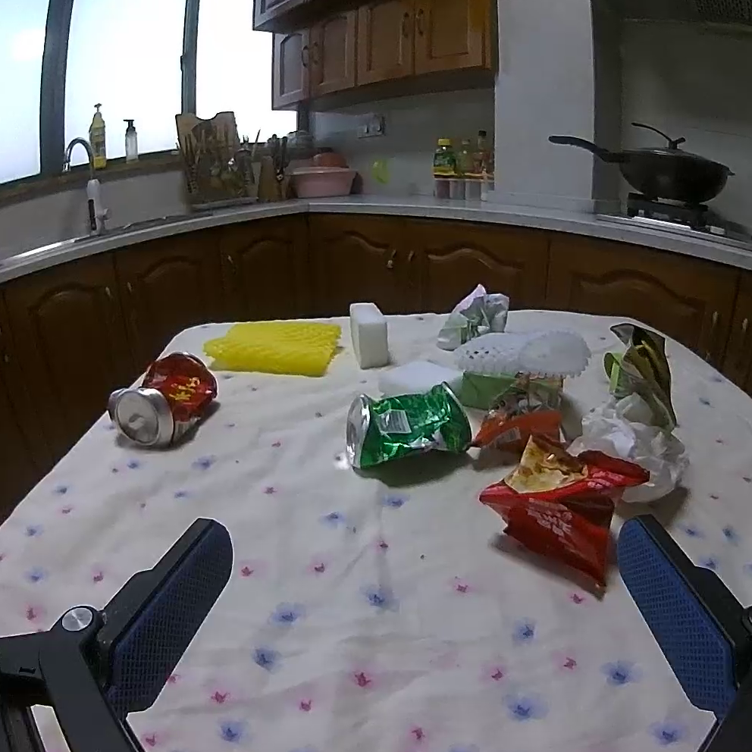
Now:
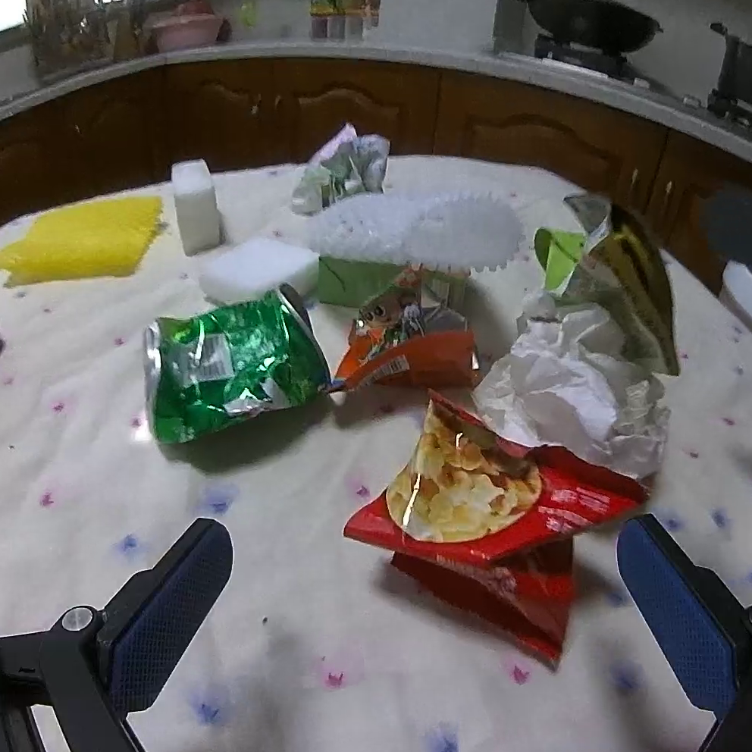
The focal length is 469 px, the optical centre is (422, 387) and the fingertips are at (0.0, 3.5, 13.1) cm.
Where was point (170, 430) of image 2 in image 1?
[372, 455]
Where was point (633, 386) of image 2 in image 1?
[655, 437]
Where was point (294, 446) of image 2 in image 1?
[446, 477]
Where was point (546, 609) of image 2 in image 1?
[591, 545]
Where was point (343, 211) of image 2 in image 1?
[477, 344]
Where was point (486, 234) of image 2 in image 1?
[569, 354]
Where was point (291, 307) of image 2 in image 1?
[451, 393]
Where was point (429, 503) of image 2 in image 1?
[527, 478]
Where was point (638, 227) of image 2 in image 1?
[651, 340]
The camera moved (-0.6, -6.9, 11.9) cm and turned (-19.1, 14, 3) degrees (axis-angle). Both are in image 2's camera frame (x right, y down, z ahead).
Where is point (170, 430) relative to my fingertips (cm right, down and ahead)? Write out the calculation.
In image 1: (372, 455)
Lens distortion: significant, but it mostly cancels in the depth
Corrected for the turn = (372, 455) rotated by (19.1, -14, -3) degrees = (248, 302)
Parallax in y = 302 - 430 = -128 px
Pixels from centre = 302 - 387 = -85 px
Depth = (focal length * move down - pixels from centre * move ahead) / parallax = (469 * (-6.9) - (-85) * 11.9) / (-128) = (-3236.1 - (-1011.5)) / (-128) = -2224.6 / (-128) = 17.4 cm
Right of the camera: about -10.4 cm
Down from the camera: about 1.8 cm
Offset = (right, down, depth) - fingertips = (-10.4, 1.8, 17.4) - (0.0, 3.5, 13.1) = (-10.4, -1.7, 4.3) cm
Between the fingers? no
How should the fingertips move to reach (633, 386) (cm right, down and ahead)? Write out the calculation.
In image 1: (655, 437)
Lens distortion: significant, but it mostly cancels in the depth
Corrected for the turn = (655, 437) rotated by (19.1, -14, -3) degrees = (526, 272)
Parallax in y = 272 - 386 = -114 px
Pixels from centre = 272 - 387 = -115 px
Depth = (focal length * move down - pixels from centre * move ahead) / parallax = (469 * (-6.9) - (-115) * 11.9) / (-114) = (-3236.1 - (-1368.5)) / (-114) = -1867.6 / (-114) = 16.4 cm
Right of the camera: about 8.0 cm
Down from the camera: about 0.0 cm
Offset = (right, down, depth) - fingertips = (8.0, 0.0, 16.4) - (0.0, 3.5, 13.1) = (8.0, -3.5, 3.3) cm
Between the fingers? no
